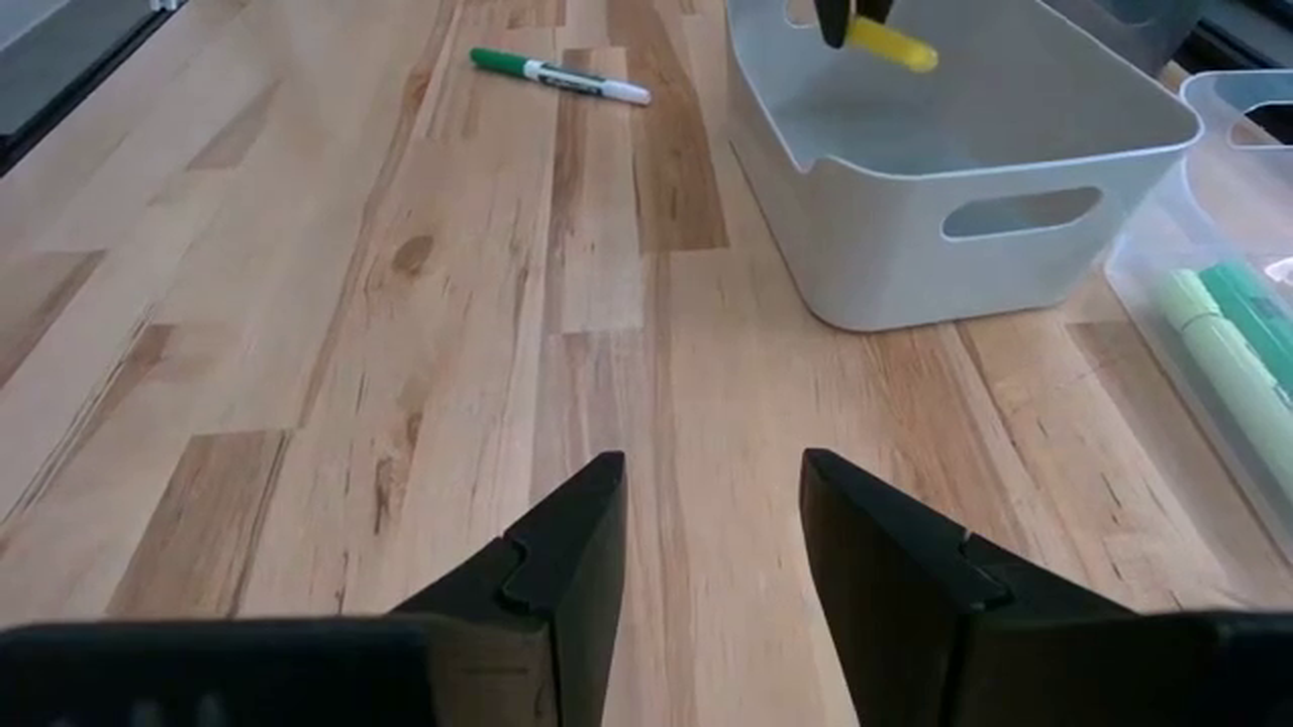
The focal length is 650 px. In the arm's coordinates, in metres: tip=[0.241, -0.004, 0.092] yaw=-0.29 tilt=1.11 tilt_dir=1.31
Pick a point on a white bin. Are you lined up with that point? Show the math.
White bin: at (954, 180)
Going straight down, the gripper lands at: (716, 678)
Offset right in the picture ≈ 0.083 m
Offset up in the picture ≈ 0.127 m
Picture right, in the arm's axes = (cos(yaw), sin(yaw)) = (cos(-0.29), sin(-0.29)) = (0.958, -0.286)
Picture up, in the arm's axes = (-sin(yaw), cos(yaw)) = (0.286, 0.958)
Move = offset right × picture right + offset up × picture up = 0.083 × (0.958, -0.286) + 0.127 × (0.286, 0.958) = (0.116, 0.098) m
Goal = tip + move = (0.241, -0.004) + (0.116, 0.098) = (0.357, 0.094) m
Length of the move = √(0.116² + 0.098²) = 0.152 m
Lined up (within 0.02 m)? 0.152 ≥ 0.02, so no
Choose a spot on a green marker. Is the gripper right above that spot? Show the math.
Green marker: at (510, 63)
Going straight down, the gripper lands at: (716, 678)
Offset right in the picture ≈ -0.117 m
Offset up in the picture ≈ 0.379 m
Picture right, in the arm's axes = (cos(yaw), sin(yaw)) = (cos(-0.29), sin(-0.29)) = (0.958, -0.286)
Picture up, in the arm's axes = (-sin(yaw), cos(yaw)) = (0.286, 0.958)
Move = offset right × picture right + offset up × picture up = -0.117 × (0.958, -0.286) + 0.379 × (0.286, 0.958) = (-0.004, 0.397) m
Goal = tip + move = (0.241, -0.004) + (-0.004, 0.397) = (0.237, 0.393) m
Length of the move = √((-0.004)² + 0.397²) = 0.397 m
Lined up (within 0.02 m)? 0.397 ≥ 0.02, so no
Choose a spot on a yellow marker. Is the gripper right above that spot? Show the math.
Yellow marker: at (873, 37)
Going straight down, the gripper lands at: (716, 678)
Offset right in the picture ≈ 0.081 m
Offset up in the picture ≈ 0.239 m
Picture right, in the arm's axes = (cos(yaw), sin(yaw)) = (cos(-0.29), sin(-0.29)) = (0.958, -0.286)
Picture up, in the arm's axes = (-sin(yaw), cos(yaw)) = (0.286, 0.958)
Move = offset right × picture right + offset up × picture up = 0.081 × (0.958, -0.286) + 0.239 × (0.286, 0.958) = (0.146, 0.206) m
Goal = tip + move = (0.241, -0.004) + (0.146, 0.206) = (0.387, 0.202) m
Length of the move = √(0.146² + 0.206²) = 0.252 m
Lined up (within 0.02 m)? 0.252 ≥ 0.02, so no
